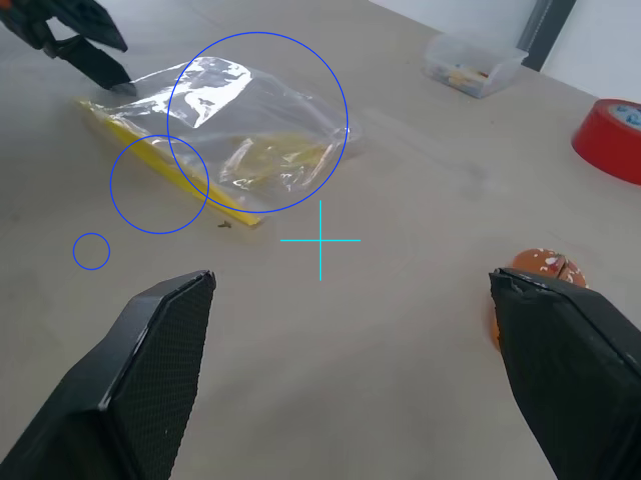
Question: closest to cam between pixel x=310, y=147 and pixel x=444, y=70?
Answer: pixel x=310, y=147

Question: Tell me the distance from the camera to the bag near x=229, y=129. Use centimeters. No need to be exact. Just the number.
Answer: 34

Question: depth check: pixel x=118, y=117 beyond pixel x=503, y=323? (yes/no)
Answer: Yes

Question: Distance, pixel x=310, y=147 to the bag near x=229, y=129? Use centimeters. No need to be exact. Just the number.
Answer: 7

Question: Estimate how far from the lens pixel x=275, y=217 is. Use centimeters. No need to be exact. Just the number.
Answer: 27

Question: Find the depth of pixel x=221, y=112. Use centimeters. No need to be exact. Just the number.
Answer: 36

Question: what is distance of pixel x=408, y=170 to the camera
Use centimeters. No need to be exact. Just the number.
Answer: 35

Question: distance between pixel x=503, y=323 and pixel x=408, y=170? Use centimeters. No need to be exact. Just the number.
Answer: 27

